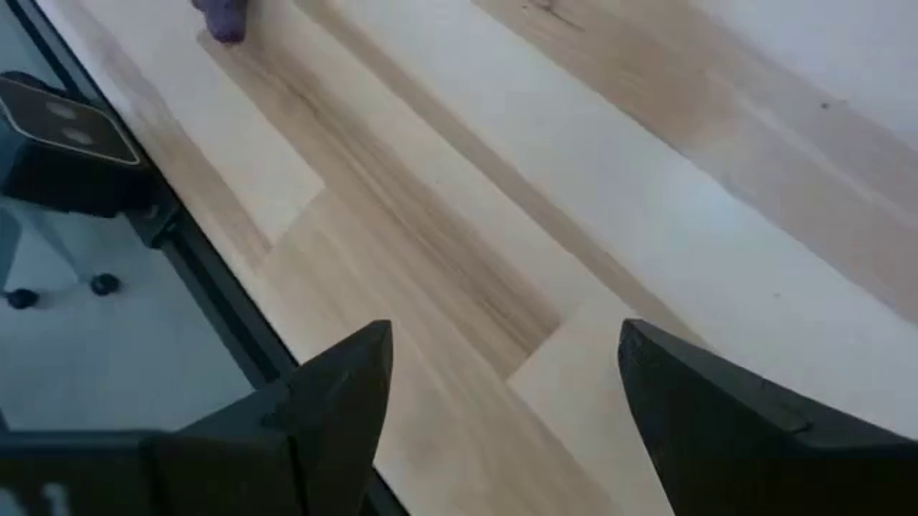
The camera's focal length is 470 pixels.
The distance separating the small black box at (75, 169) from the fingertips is 18.4 cm.
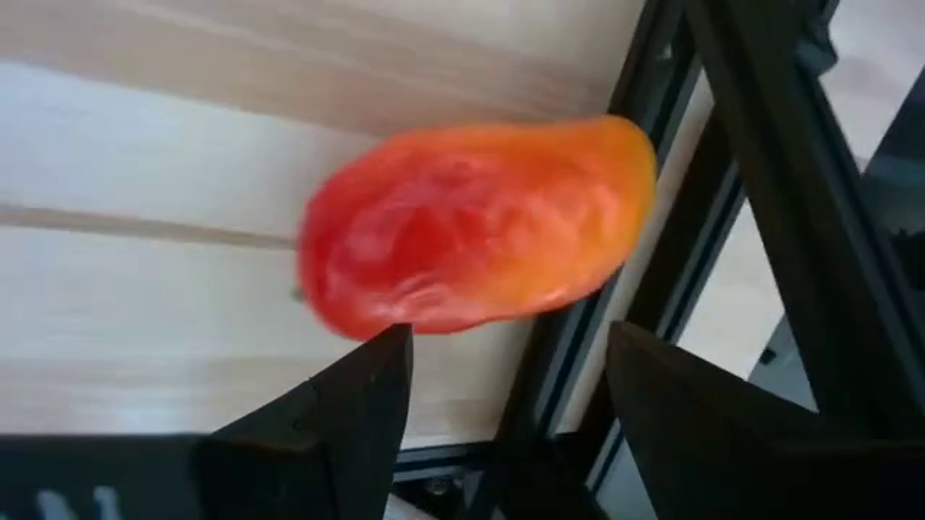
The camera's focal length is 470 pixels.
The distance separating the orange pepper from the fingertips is 4.9 cm.
